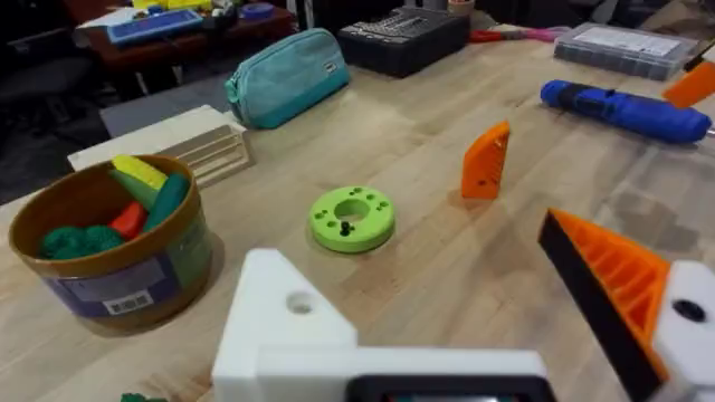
In three-dimensional space, how far apart are the spot at pixel <25, 173> and the spot at pixel <85, 249>? (Unit: cm)

Around 232.2 centimeters, point to point.

How far is the spot at pixel <244, 30> from the spot at pixel <524, 304>? (Unit: cm)

They're about 139.8 centimeters apart.

Compute the depth of the spot at pixel <95, 303> in camera coordinates. (Unit: cm)

Somewhere near 31.0 centimeters.

Ranking the spot at pixel <401, 298> and the spot at pixel <244, 30> by distance from the camera, which comes out farther?

Looks like the spot at pixel <244, 30>.

Kindly provide the distance between the spot at pixel <401, 298> and the spot at pixel <712, 143>. (Unit: cm)

I get 46.8 centimeters.

